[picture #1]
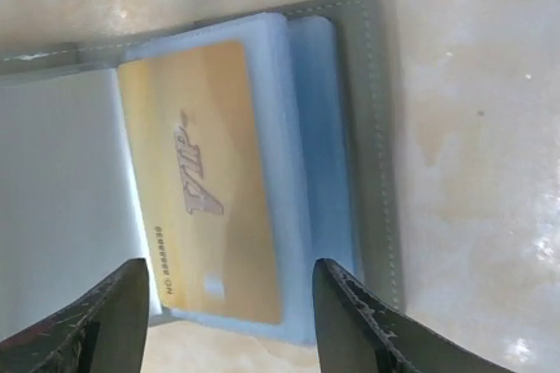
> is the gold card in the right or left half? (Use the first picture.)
Left.
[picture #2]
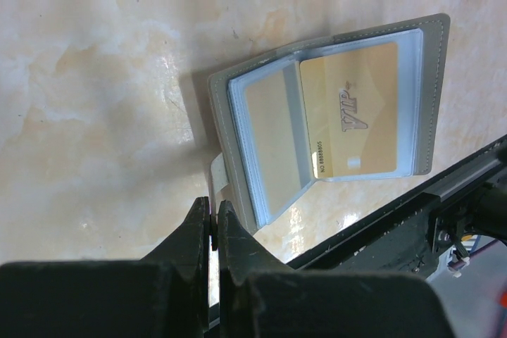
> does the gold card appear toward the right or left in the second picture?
Right.
